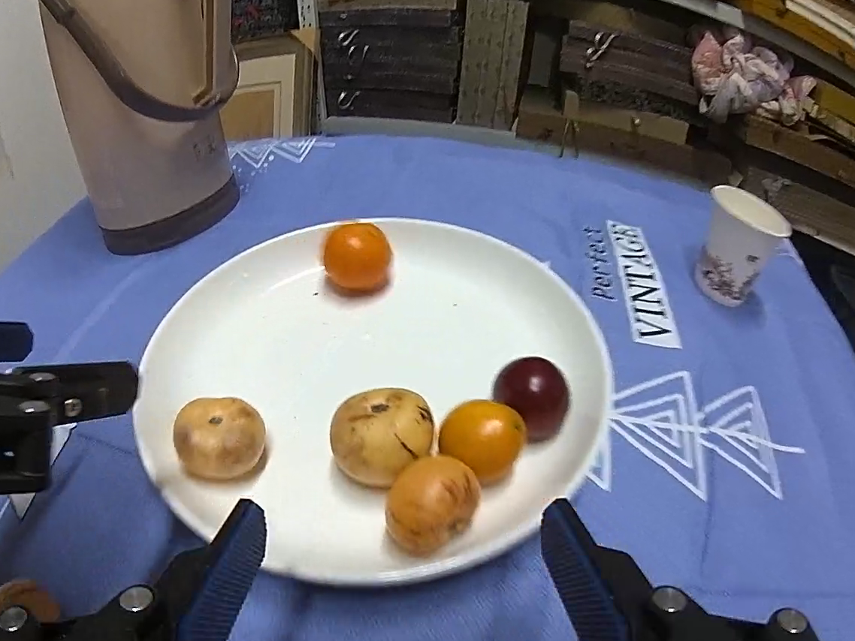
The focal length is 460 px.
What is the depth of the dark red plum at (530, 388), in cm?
22.4
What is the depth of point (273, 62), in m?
1.013
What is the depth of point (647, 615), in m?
0.069
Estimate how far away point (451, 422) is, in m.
0.199
